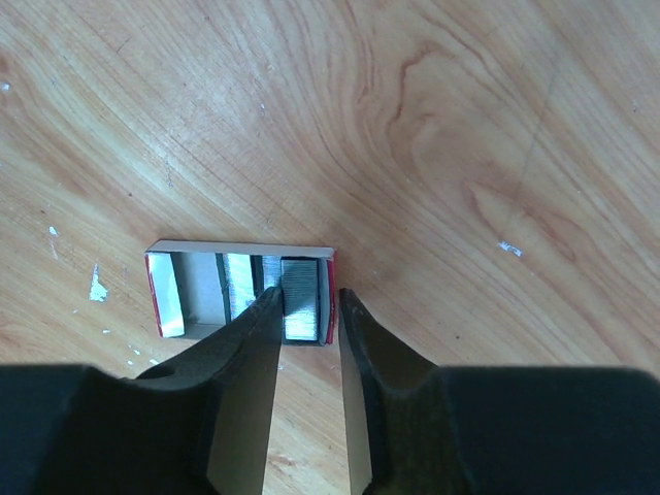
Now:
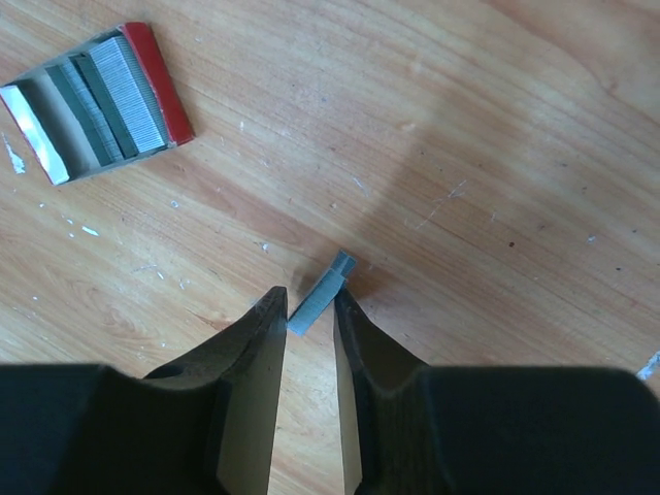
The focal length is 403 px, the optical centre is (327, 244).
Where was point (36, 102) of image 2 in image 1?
[180, 268]
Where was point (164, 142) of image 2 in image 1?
[317, 340]
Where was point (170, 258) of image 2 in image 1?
hidden
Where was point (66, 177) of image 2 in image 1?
[181, 333]
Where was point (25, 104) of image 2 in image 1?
[170, 269]
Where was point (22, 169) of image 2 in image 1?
[100, 298]
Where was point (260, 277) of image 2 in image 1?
[335, 431]
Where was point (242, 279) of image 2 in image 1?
[316, 430]
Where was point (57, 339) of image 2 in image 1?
hidden
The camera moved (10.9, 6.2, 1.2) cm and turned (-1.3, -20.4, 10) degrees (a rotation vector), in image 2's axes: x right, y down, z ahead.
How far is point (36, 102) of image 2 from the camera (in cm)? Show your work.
Same point in image 1: (180, 268)
Lens distortion: small
Without the rotation = (180, 268) rotated by (1.3, 20.4, -10) degrees = (334, 269)
Disparity in x = 334 - 36 = 298 px
Pixels from centre = 334 - 327 = 7 px
Depth = (focal length * move right - pixels from centre * move ahead) / disparity = (403 * 10.9 - 7 * 1.2) / 298 = (4392.7 - 8.4) / 298 = 4384.3 / 298 = 14.7 cm
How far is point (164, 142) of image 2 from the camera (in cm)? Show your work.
Same point in image 1: (317, 340)
Lens distortion: small
Without the rotation = (317, 340) rotated by (1.3, 20.4, -10) degrees = (482, 323)
Disparity in x = 482 - 164 = 318 px
Pixels from centre = 482 - 327 = 155 px
Depth = (focal length * move right - pixels from centre * move ahead) / disparity = (403 * 10.9 - 155 * 1.2) / 318 = (4392.7 - 186) / 318 = 4206.7 / 318 = 13.2 cm
